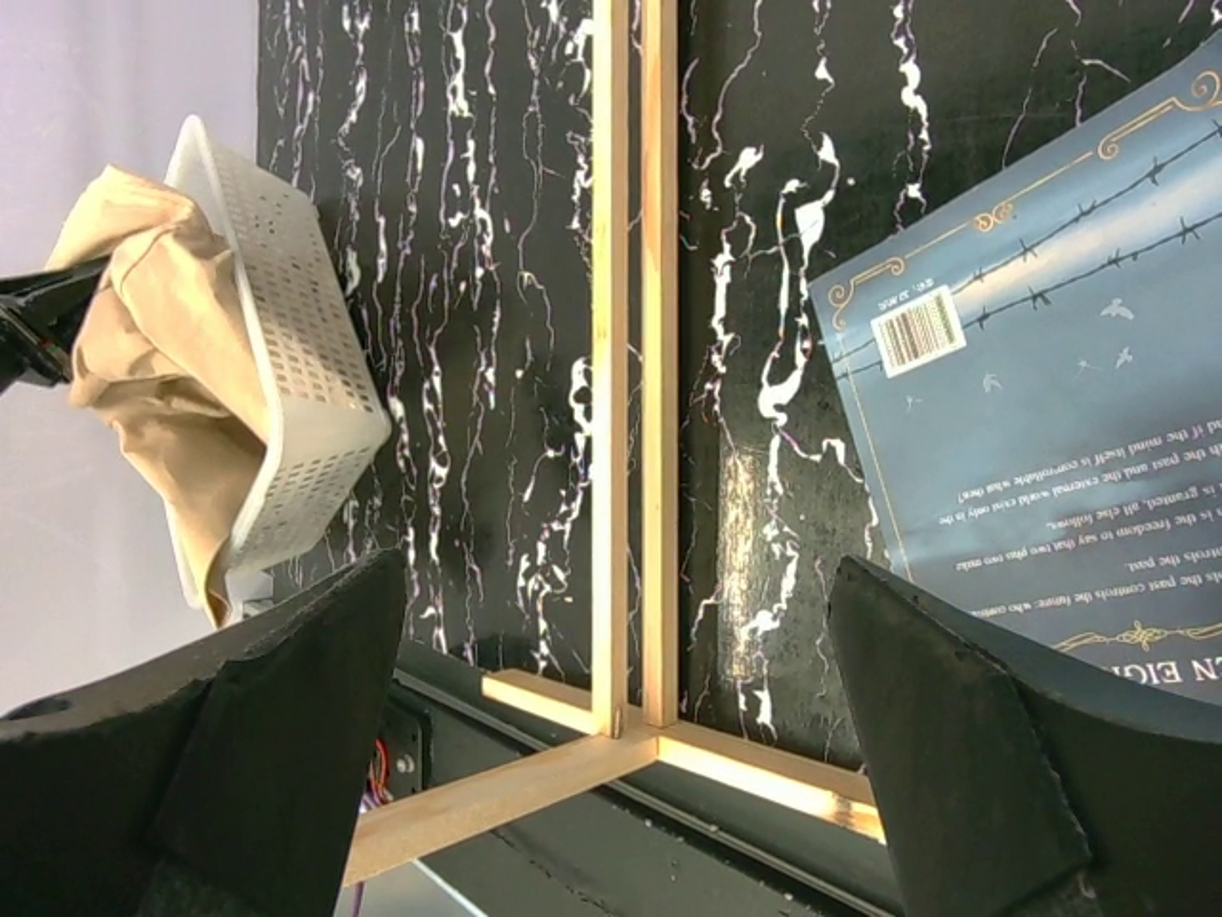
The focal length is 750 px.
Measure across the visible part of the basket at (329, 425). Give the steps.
Physical size: about 32.4 cm
Edge pixels: (260, 169), (310, 546)
Size in pixels = sqrt((310 - 260)^2 + (546 - 169)^2) = 380 px
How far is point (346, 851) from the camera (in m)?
0.12
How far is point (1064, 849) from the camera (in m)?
0.07
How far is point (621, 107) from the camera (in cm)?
34.7
